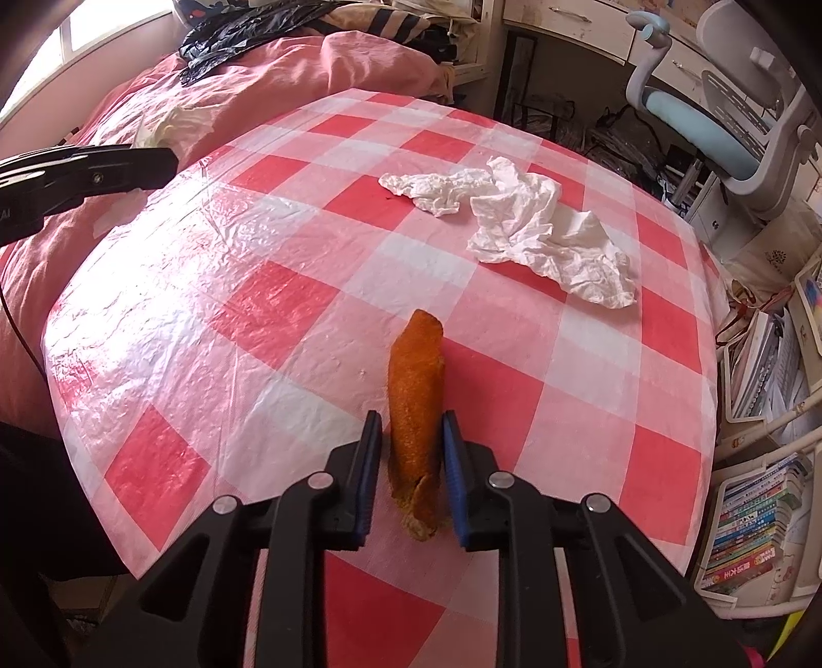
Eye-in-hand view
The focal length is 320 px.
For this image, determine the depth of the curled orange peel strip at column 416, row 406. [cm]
11.1 cm or so.
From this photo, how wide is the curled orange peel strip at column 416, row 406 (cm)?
1.8 cm wide.
